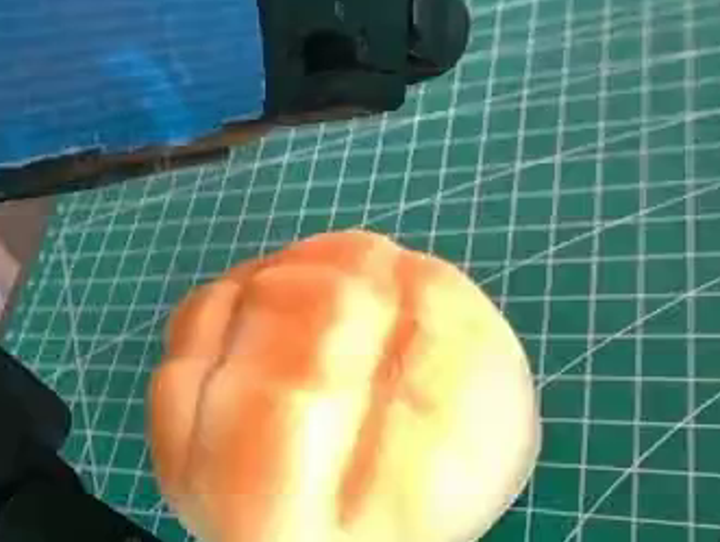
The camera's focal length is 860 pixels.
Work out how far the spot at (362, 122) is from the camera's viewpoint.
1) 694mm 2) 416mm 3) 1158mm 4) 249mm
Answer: 4) 249mm
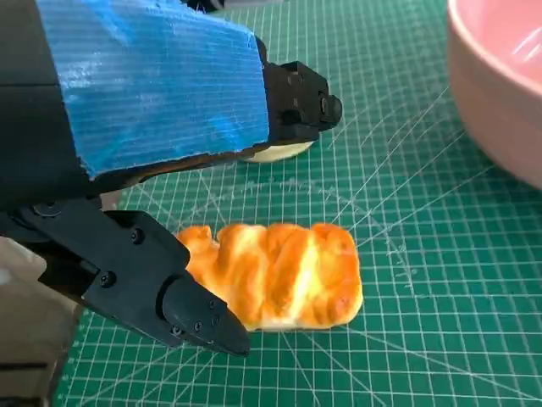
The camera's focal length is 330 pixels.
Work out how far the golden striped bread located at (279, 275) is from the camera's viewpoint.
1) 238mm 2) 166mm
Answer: 2) 166mm
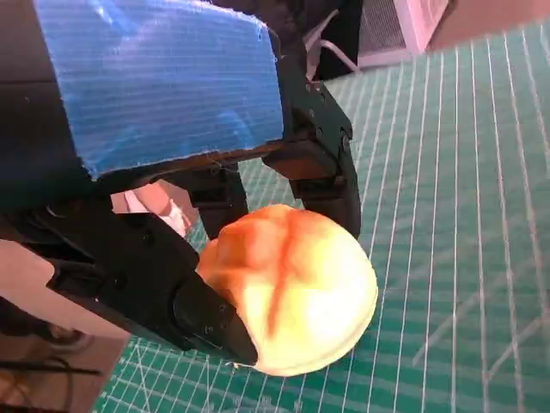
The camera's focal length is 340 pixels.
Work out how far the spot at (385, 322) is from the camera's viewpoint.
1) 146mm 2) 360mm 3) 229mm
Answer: 1) 146mm
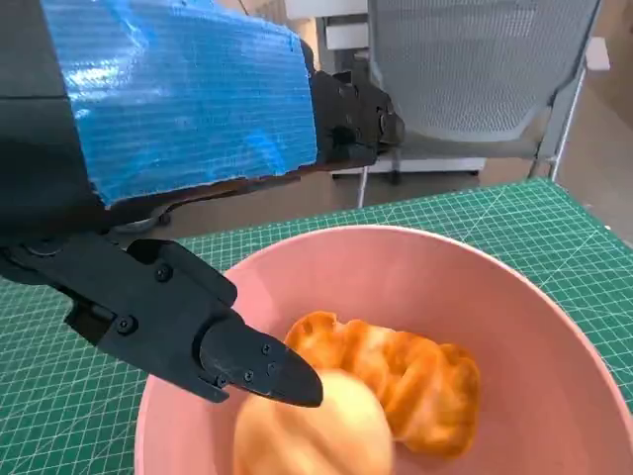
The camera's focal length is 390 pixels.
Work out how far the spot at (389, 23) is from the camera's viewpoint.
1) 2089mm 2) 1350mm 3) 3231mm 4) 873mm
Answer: 4) 873mm
